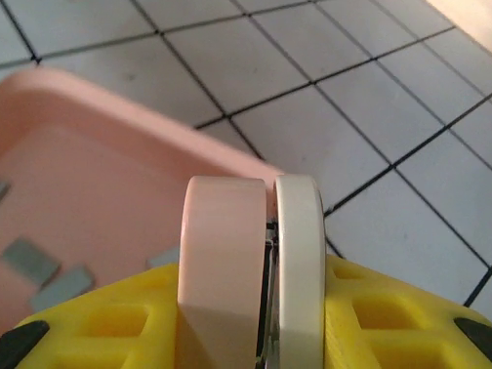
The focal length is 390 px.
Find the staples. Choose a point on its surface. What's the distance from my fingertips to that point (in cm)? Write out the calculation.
Where the fingertips would meet: at (245, 281), depth ≈ 9.3 cm
Staples: at (27, 261), depth ≈ 18.6 cm
Ahead = object depth − fingertip depth = 18.6 − 9.3 = 9.3 cm
Right of the fingertips ≈ -10.4 cm
Down from the fingertips ≈ 2.5 cm
Distance = √(ahead² + right² + down²) = √(9.3² + (-10.4)² + 2.5²) = 14.2 cm
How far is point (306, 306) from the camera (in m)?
0.067
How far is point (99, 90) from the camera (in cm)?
21.8
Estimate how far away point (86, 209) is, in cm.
21.3
